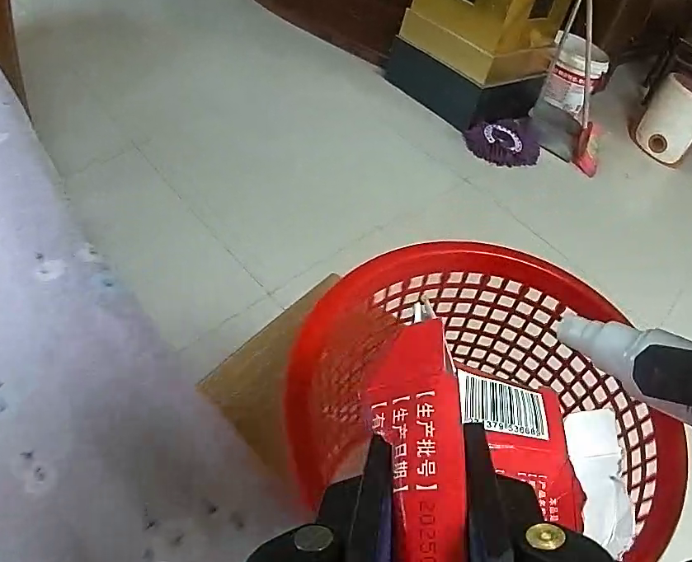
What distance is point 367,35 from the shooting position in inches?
84.98

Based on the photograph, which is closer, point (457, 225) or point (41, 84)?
point (457, 225)

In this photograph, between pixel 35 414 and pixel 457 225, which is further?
pixel 457 225

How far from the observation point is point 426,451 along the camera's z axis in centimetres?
9.8

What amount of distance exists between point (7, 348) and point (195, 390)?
4.64 inches

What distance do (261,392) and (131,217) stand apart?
1.188 meters

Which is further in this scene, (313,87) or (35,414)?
(313,87)

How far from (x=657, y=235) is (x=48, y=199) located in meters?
1.924

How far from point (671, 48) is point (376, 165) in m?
2.032

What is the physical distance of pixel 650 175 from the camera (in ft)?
6.344

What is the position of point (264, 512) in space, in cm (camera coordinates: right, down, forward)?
(-3.8, 9.8, 20.0)

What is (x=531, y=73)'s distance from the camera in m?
1.834

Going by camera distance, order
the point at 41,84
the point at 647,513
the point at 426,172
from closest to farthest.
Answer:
the point at 647,513 < the point at 426,172 < the point at 41,84

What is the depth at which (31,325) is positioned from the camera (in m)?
0.247

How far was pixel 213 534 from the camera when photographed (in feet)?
0.622

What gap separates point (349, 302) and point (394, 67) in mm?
1925

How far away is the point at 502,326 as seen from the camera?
0.306 metres

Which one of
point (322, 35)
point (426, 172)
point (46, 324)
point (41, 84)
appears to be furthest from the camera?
point (322, 35)

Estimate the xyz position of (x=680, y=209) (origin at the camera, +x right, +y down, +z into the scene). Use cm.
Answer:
(140.0, -32.6, 180.3)

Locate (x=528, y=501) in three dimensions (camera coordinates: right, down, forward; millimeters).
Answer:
(33, 41, 84)

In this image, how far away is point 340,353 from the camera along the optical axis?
254 mm

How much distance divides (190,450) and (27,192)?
0.235 m

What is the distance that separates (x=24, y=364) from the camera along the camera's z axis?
231mm
